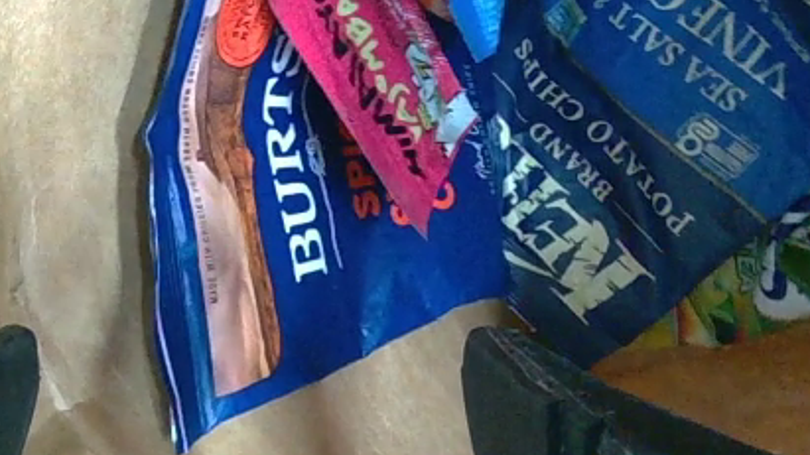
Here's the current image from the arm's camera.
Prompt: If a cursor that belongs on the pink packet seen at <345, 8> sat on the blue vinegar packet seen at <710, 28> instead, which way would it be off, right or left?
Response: right

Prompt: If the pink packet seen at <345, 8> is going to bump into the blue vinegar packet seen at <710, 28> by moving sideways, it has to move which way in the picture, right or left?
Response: right

